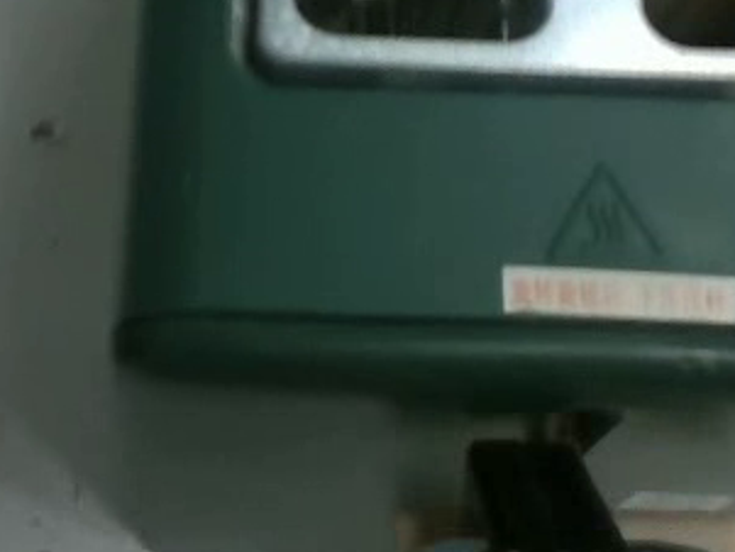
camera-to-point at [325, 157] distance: 19.1 cm
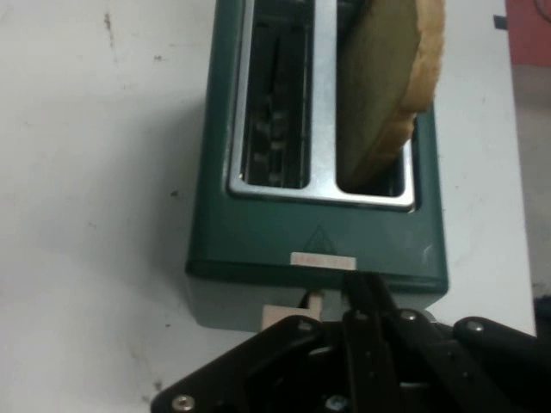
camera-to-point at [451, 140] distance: 47.3 cm
